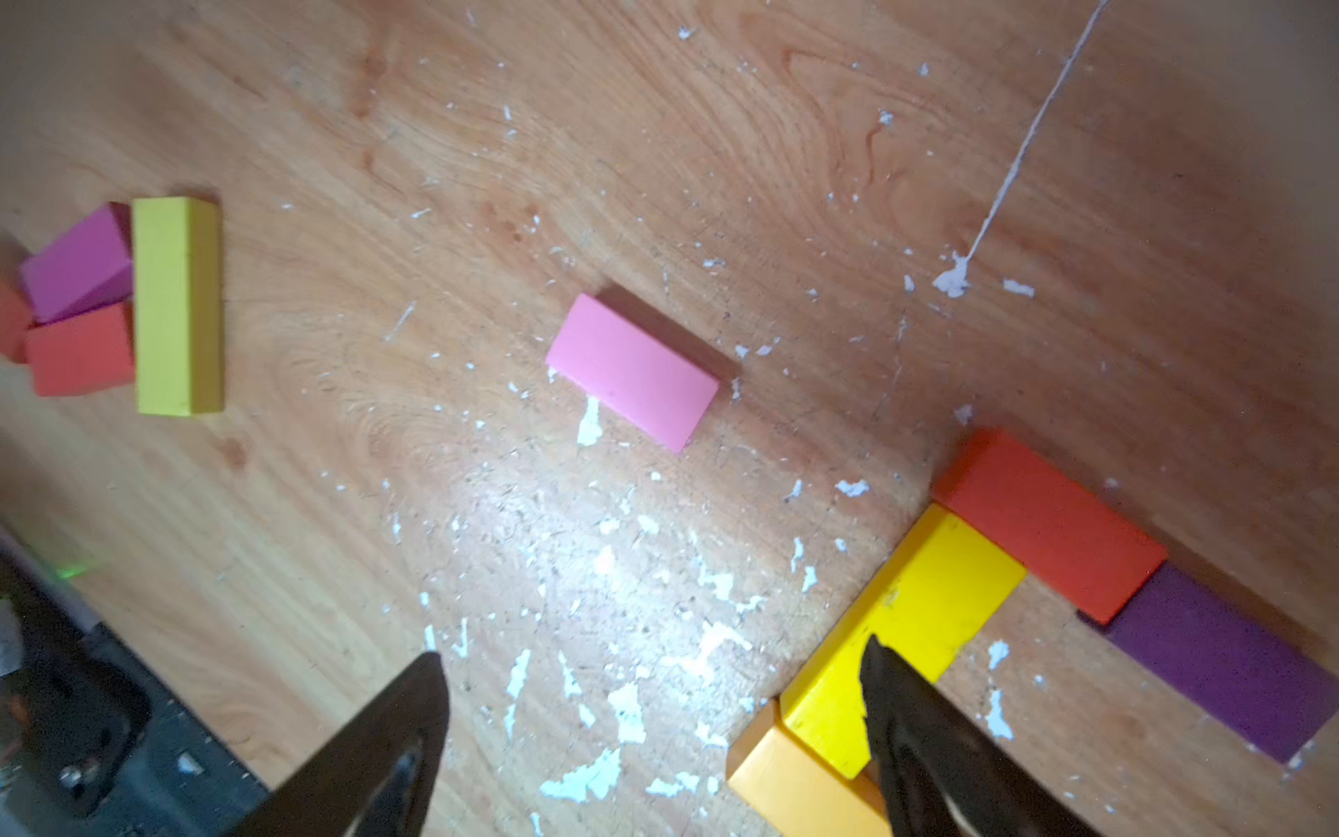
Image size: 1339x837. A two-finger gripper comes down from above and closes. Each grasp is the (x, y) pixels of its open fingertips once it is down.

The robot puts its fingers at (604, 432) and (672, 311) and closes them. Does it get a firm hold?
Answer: Yes

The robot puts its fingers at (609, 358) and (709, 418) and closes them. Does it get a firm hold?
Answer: No

